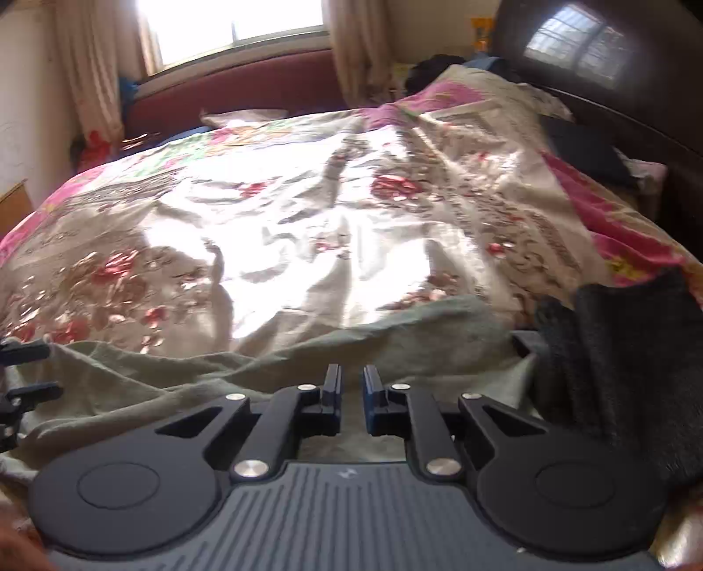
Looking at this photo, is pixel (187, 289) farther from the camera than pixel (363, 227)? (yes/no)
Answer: No.
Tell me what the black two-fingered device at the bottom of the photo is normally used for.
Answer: Gripping and picking up objects
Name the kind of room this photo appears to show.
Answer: A bedroom
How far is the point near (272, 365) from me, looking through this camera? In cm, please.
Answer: 24.9
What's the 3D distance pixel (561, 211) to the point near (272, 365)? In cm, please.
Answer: 39.9
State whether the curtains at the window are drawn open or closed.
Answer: Drawn open
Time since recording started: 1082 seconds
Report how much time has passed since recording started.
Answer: 1082 seconds have passed since recording started.
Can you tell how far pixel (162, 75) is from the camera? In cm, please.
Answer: 165.7
